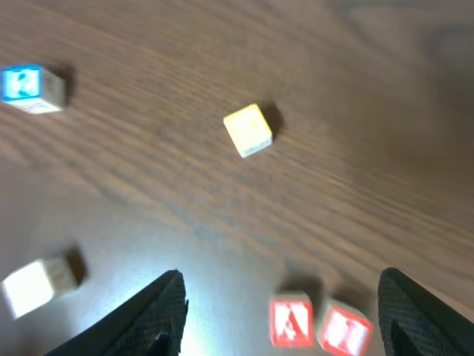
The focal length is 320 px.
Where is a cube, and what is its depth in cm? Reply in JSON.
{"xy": [31, 87], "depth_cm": 25.7}
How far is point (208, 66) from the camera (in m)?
0.292
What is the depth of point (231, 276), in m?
0.267
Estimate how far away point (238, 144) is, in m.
0.254
